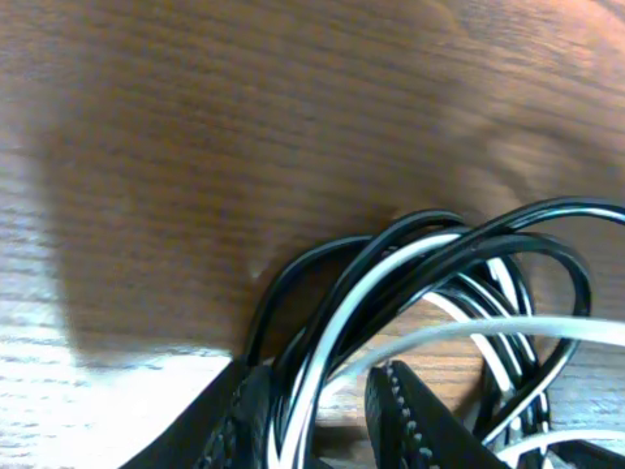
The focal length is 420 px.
The depth at pixel x=585, y=416 is 14.9 cm.
Straight-line distance, pixel x=440, y=314 to pixel x=173, y=229: 7.5 cm.
The distance between the lens and pixel x=73, y=424 is 9.9 cm.
In camera coordinates, pixel x=154, y=155 has a depth of 9.0 cm.
Pixel x=440, y=314 is at a depth of 11.8 cm.
Going straight from pixel x=585, y=416 to pixel x=477, y=81 covers 12.6 cm.
